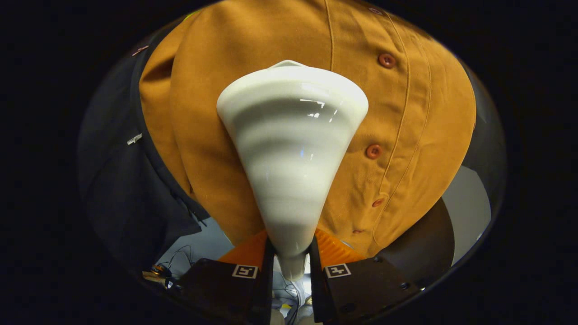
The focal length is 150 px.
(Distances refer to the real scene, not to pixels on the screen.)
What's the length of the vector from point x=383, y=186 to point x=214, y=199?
about 0.187 meters
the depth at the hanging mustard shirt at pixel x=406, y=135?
about 0.106 meters
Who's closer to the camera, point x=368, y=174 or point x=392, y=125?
point x=392, y=125
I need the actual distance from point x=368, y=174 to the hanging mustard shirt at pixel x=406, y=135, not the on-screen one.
about 0.062 meters
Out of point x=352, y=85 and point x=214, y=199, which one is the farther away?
point x=214, y=199
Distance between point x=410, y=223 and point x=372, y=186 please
about 0.155 meters
